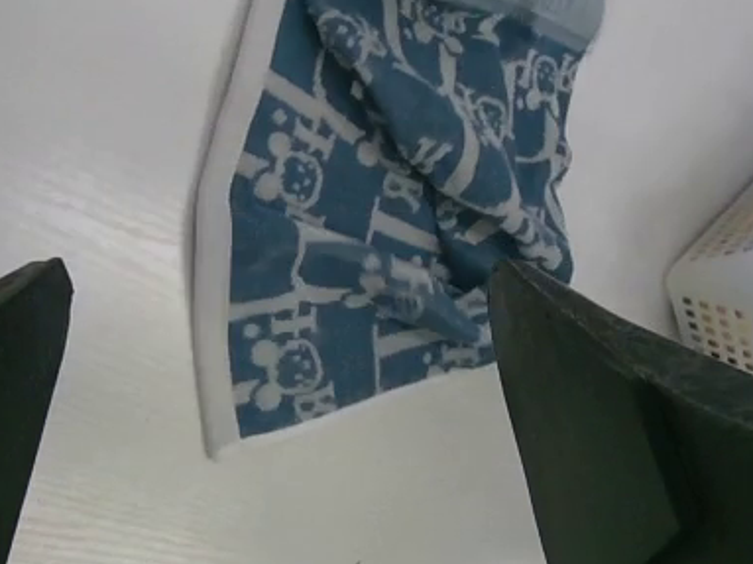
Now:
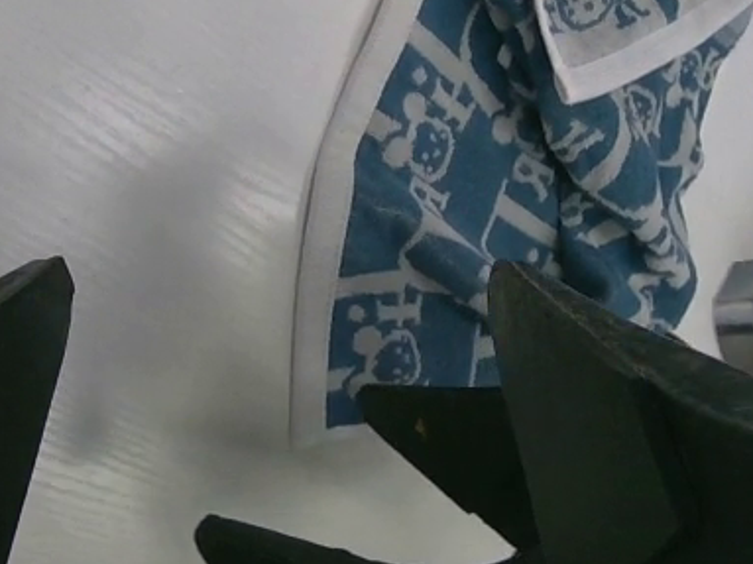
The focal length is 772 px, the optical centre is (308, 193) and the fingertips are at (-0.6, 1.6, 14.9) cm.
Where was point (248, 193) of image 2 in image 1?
[135, 240]
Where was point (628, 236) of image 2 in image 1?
[499, 231]
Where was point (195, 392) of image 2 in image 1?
[109, 421]
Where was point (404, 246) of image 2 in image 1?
[292, 267]
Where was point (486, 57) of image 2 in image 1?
[340, 93]
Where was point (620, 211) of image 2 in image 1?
[482, 210]
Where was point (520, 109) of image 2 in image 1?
[379, 133]
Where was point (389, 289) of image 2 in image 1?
[283, 307]
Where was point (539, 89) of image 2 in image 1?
[386, 114]
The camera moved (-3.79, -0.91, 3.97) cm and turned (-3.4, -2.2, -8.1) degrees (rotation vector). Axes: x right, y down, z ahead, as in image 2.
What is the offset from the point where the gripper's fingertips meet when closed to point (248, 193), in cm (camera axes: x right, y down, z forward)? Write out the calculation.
Match in image 1: (135, 240)
Lens distortion: small
With the camera's turn undone = (135, 240) rotated by (3.4, 2.2, 8.1) degrees = (164, 172)
Disparity in x = 164 − 248 = -84 px
Pixels from centre = 164 − 308 = -144 px
Depth = (focal length × move right − pixels from centre × move ahead) / disparity = (772 × (-3.79) − (-144) × 3.97) / (-84) = (-2925.88 − (-571.68)) / (-84) = -2354.2 / (-84) = 28.0 cm
Right of the camera = (x − centre x) × depth / focal length = (248 − 308) × 28.0 / 772 = -2.2 cm
Down from the camera = (y − centre y) × depth / focal length = (193 − 193) × 28.0 / 772 = 0.0 cm
From the fingertips = (right, down, depth) − fingertips = (-2.2, 0.0, 28.0) − (-0.6, 1.6, 14.9) = (-1.6, -1.6, 13.1) cm
Between the fingers? no
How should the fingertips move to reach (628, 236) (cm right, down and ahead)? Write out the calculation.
Match in image 1: (499, 231)
Lens distortion: small
With the camera's turn undone = (499, 231) rotated by (3.4, 2.2, 8.1) degrees = (526, 214)
Disparity in x = 526 − 628 = -102 px
Pixels from centre = 526 − 308 = 218 px
Depth = (focal length × move right − pixels from centre × move ahead) / disparity = (772 × (-3.79) − 218 × 3.97) / (-102) = (-2925.88 − 865.46) / (-102) = -3791.34 / (-102) = 37.2 cm
Right of the camera = (x − centre x) × depth / focal length = (628 − 308) × 37.2 / 772 = 15.4 cm
Down from the camera = (y − centre y) × depth / focal length = (236 − 193) × 37.2 / 772 = 2.1 cm
From the fingertips = (right, down, depth) − fingertips = (15.4, 2.1, 37.2) − (-0.6, 1.6, 14.9) = (16.0, 0.5, 22.3) cm
Between the fingers? no
